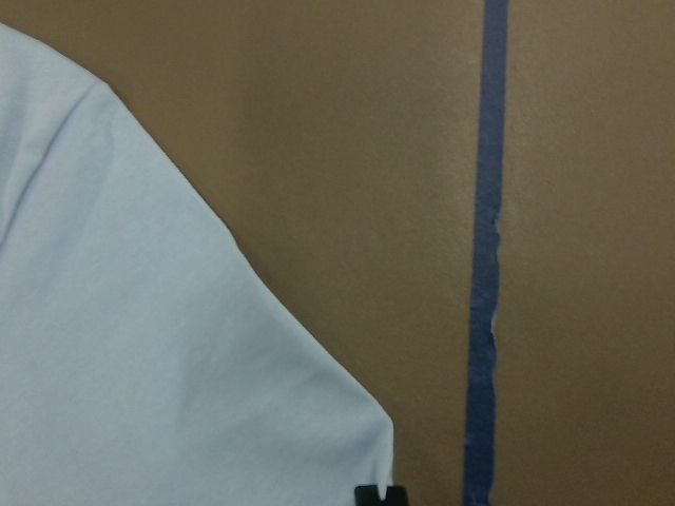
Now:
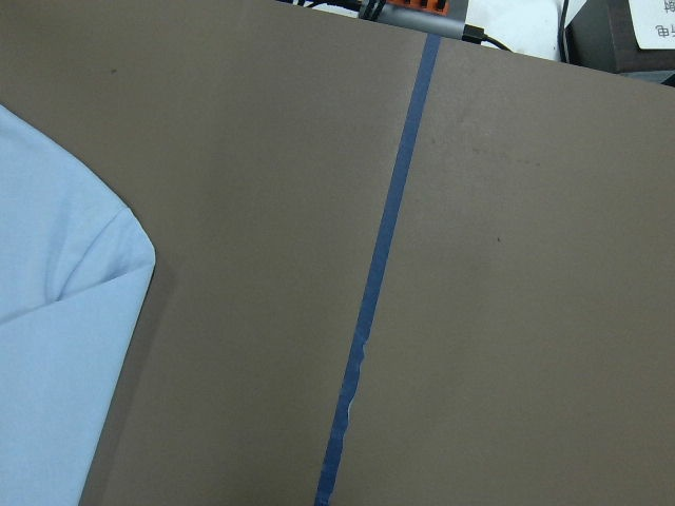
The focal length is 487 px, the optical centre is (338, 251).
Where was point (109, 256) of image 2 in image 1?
[80, 151]
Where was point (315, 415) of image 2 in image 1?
[436, 347]
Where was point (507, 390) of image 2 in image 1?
out of view
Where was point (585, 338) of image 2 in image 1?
out of view
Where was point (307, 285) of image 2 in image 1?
[386, 143]
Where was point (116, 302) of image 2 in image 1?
[91, 208]
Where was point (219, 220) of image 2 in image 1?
[238, 77]
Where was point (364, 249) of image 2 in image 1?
[468, 77]
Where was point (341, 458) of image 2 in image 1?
[496, 417]
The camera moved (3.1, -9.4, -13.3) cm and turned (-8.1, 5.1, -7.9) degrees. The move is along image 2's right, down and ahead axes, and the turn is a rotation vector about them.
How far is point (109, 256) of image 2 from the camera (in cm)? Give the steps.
Match in image 1: (80, 151)
Lens distortion: small
Corrected for the turn = (80, 151) rotated by (8.1, -5.1, 7.9) degrees = (31, 27)
Disparity in y = 27 − 256 = -229 px
Pixels from centre = 27 − 251 = -224 px
Depth = (focal length × move down − pixels from centre × move ahead) / disparity = (487 × (-9.4) − (-224) × (-13.3)) / (-229) = (-4577.8 − 2979.2) / (-229) = -7557 / (-229) = 33.0 cm
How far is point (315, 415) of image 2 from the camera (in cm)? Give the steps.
Match in image 1: (436, 347)
Lens distortion: small
Corrected for the turn = (436, 347) rotated by (8.1, -5.1, 7.9) degrees = (381, 286)
Disparity in y = 286 − 415 = -129 px
Pixels from centre = 286 − 251 = 35 px
Depth = (focal length × move down − pixels from centre × move ahead) / disparity = (487 × (-9.4) − 35 × (-13.3)) / (-129) = (-4577.8 − (-465.5)) / (-129) = -4112.3 / (-129) = 31.9 cm
